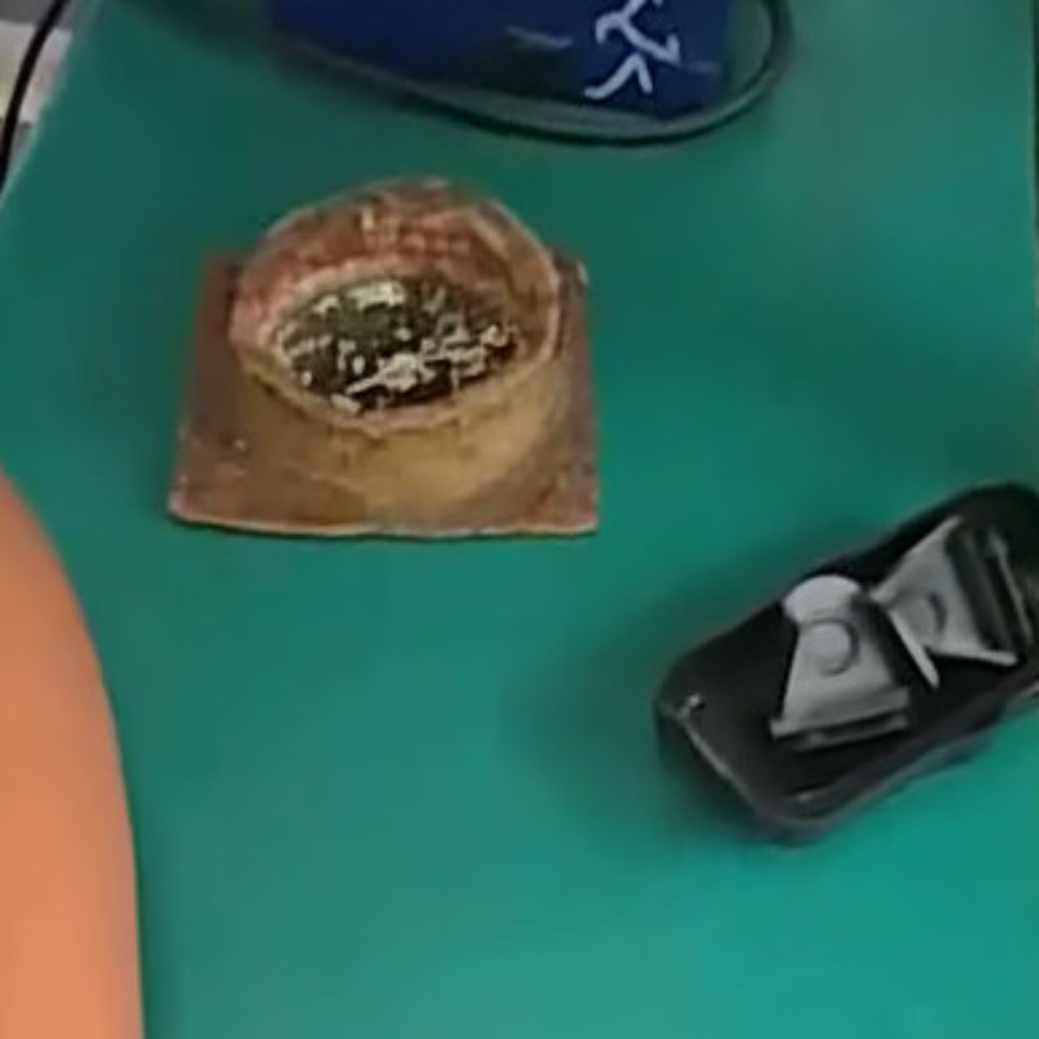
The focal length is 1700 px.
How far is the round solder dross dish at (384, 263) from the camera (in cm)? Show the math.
Edge pixels: (185, 377), (592, 377)
True span ≈ 11.2 cm
Apparent span = 592 - 185 = 407 px
Depth = focal length × true span / apparent span = 1700 × 11.2 / 407 = 46.8 cm
